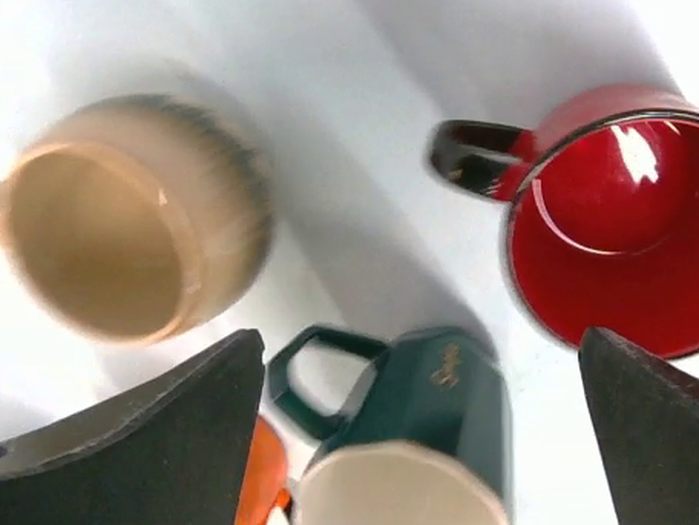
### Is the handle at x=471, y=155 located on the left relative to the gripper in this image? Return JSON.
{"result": false}

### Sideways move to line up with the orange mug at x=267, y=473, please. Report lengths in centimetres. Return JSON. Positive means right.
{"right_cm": -9.0}

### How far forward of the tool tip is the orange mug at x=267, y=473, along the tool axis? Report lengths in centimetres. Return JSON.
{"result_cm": 4.5}

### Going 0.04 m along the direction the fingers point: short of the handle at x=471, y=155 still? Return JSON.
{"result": true}

